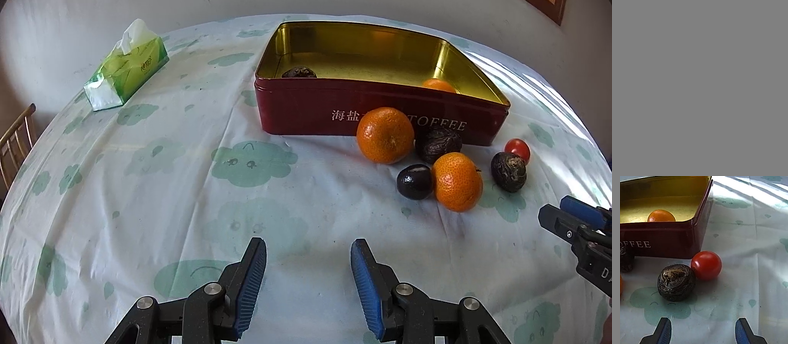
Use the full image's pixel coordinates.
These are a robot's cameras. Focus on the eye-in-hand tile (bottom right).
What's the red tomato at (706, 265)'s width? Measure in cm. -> 2.9 centimetres.
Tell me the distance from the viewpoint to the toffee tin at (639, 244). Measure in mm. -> 184 millimetres.
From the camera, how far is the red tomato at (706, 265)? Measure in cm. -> 15.6 centimetres.
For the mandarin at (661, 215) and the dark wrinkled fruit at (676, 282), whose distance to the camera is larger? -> The mandarin.
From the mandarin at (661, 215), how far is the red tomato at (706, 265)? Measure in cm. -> 10.4 centimetres.
